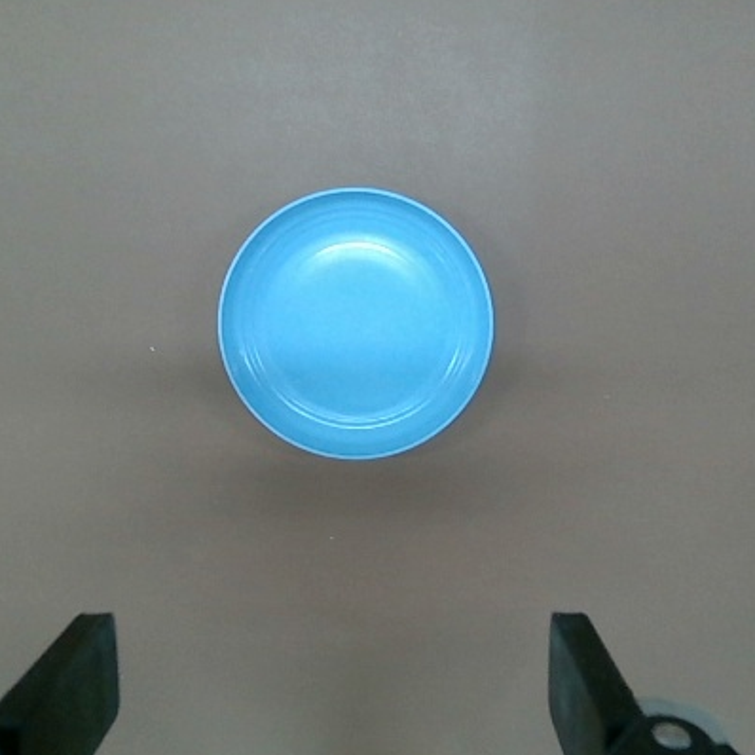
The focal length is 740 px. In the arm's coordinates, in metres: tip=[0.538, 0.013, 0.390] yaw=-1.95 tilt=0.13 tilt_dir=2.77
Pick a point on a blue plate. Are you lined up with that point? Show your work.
Blue plate: pixel (357, 306)
Spot straight below the gripper: (366, 320)
Gap right in the image ≈ -0.006 m
Gap up in the image ≈ 0.010 m
Image right, in the arm's axes = (cos(yaw), sin(yaw)) = (cos(-1.95), sin(-1.95)) = (-0.370, -0.929)
Image up, in the arm's axes = (-sin(yaw), cos(yaw)) = (0.929, -0.370)
Move = gap right × image right + gap up × image up = -0.006 × (-0.370, -0.929) + 0.010 × (0.929, -0.370) = (0.012, 0.002) m
New position = tip + move = (0.538, 0.013) + (0.012, 0.002) = (0.550, 0.015) m
Length of the move = √(0.012² + 0.002²) = 0.012 m
Lined up (within 0.02 m)? 0.012 < 0.02, so yes
